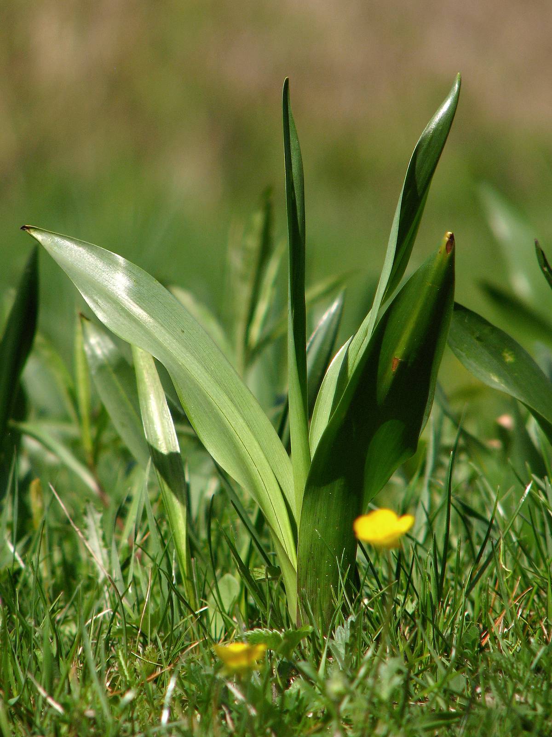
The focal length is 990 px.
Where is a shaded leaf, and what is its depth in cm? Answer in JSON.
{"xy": [374, 425], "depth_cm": 39.1}
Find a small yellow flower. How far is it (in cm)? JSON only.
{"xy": [382, 528], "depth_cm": 33.5}
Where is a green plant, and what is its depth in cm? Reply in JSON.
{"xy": [347, 396], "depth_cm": 38.2}
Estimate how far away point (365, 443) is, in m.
0.393
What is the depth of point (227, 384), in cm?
42.4
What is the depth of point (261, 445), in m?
0.423
